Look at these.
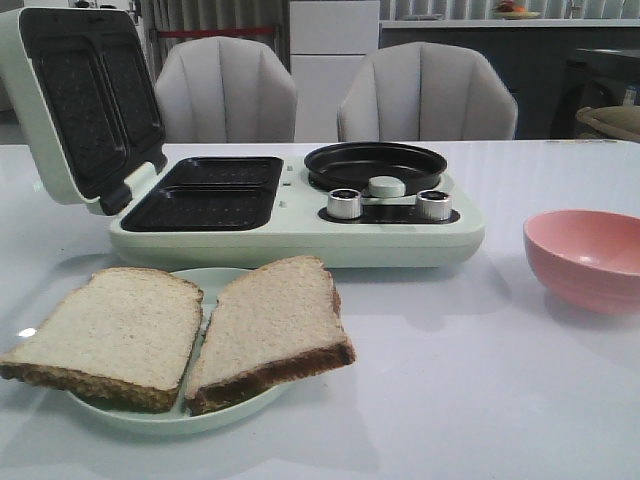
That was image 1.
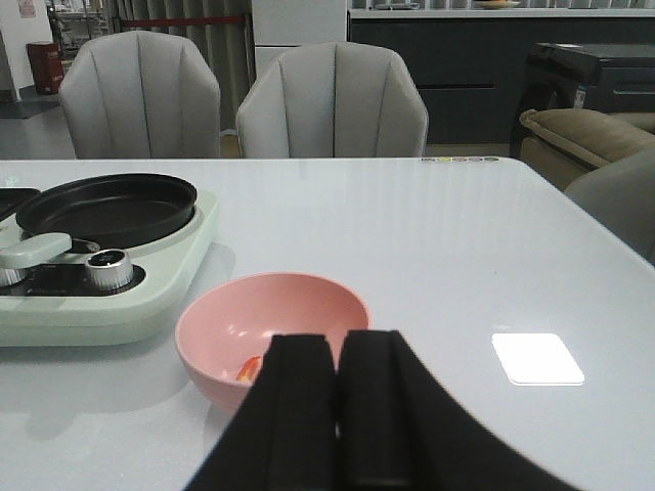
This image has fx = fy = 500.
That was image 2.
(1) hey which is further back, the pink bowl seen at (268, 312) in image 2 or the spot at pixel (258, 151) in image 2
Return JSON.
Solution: {"answer": "spot at pixel (258, 151) in image 2"}
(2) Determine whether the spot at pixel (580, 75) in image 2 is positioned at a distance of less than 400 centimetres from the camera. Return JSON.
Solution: {"answer": true}
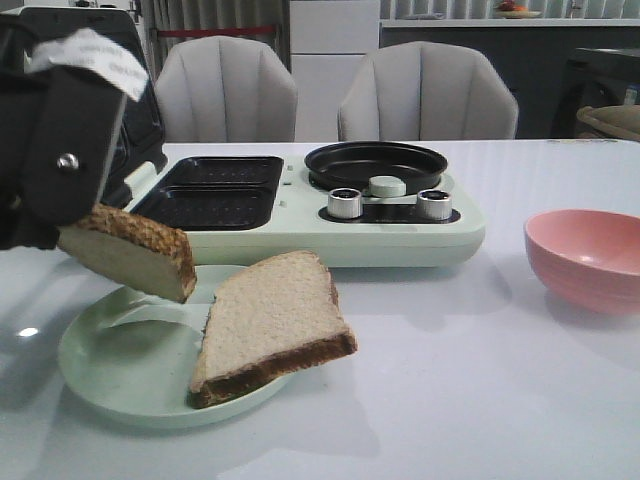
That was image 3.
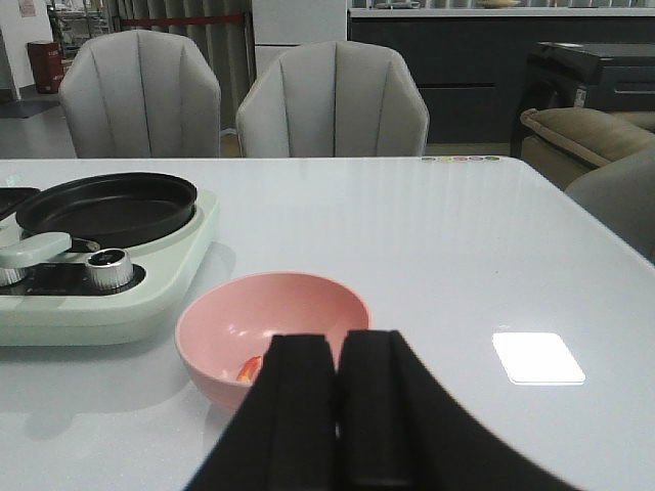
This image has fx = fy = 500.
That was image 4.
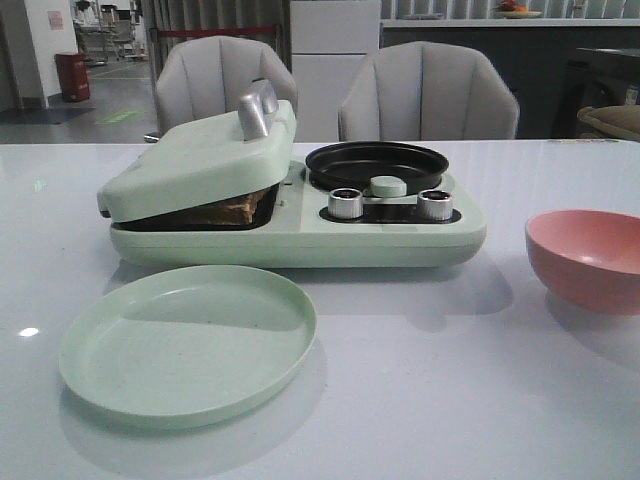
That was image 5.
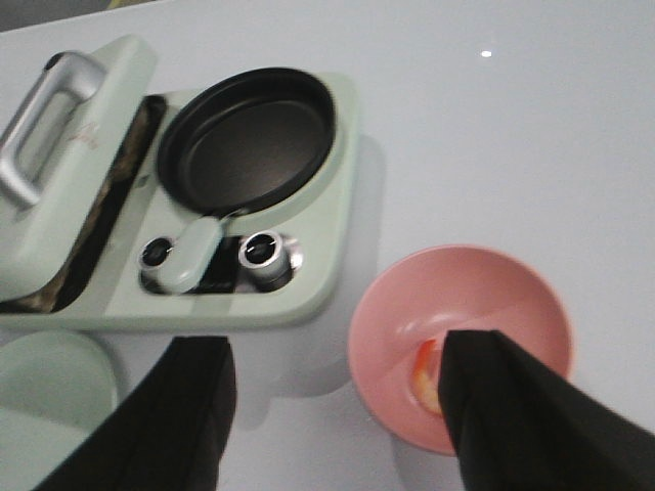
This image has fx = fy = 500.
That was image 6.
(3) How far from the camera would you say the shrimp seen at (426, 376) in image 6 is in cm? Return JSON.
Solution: {"answer_cm": 34.3}
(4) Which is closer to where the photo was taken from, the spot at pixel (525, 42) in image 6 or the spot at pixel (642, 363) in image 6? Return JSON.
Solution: {"answer": "spot at pixel (642, 363) in image 6"}
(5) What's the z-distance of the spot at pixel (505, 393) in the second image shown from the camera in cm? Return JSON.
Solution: {"answer_cm": 37.0}
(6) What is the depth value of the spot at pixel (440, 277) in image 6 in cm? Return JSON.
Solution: {"answer_cm": 35.5}
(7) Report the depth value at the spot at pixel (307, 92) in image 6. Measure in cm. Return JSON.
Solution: {"answer_cm": 46.6}
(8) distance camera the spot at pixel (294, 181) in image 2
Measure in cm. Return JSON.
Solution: {"answer_cm": 79.5}
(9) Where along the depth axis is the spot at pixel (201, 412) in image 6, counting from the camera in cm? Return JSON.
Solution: {"answer_cm": 8.0}
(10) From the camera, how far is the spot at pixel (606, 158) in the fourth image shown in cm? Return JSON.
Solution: {"answer_cm": 125.1}
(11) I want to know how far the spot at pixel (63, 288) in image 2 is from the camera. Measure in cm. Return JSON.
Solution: {"answer_cm": 38.6}
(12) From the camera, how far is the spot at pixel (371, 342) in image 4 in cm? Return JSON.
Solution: {"answer_cm": 10.9}
